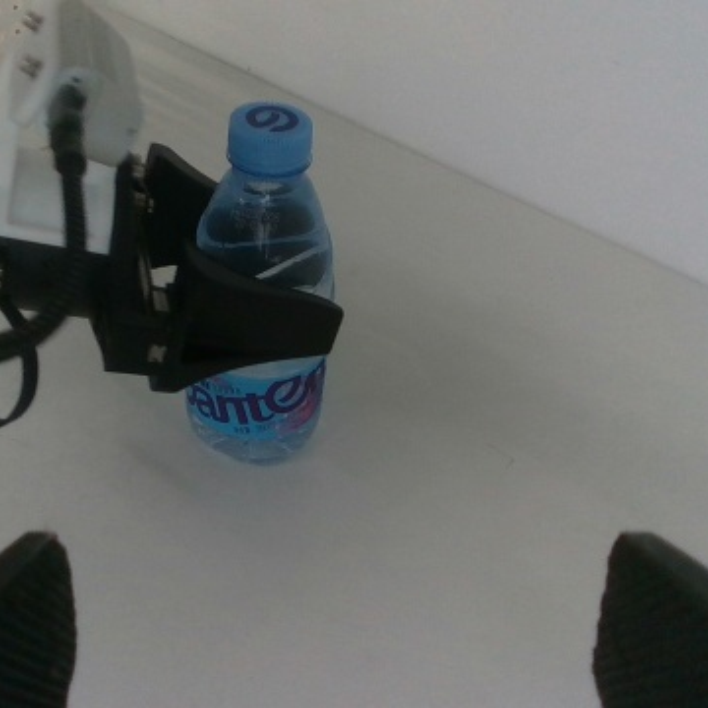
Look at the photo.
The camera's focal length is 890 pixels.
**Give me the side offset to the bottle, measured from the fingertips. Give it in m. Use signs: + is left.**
+0.026

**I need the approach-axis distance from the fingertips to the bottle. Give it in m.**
0.248

